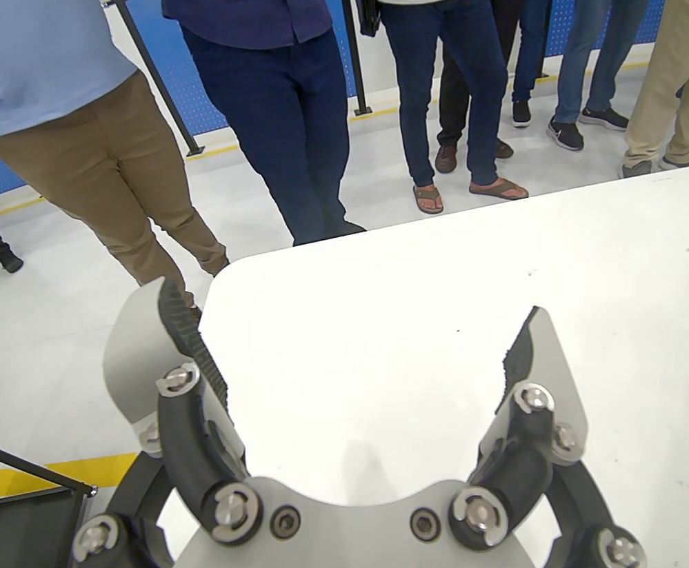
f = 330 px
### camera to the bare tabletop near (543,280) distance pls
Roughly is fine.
0.35 m

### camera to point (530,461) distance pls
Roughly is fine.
0.07 m

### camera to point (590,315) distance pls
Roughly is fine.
0.31 m

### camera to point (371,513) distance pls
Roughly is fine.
0.06 m

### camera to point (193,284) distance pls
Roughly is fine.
1.57 m

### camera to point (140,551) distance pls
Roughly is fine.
0.07 m

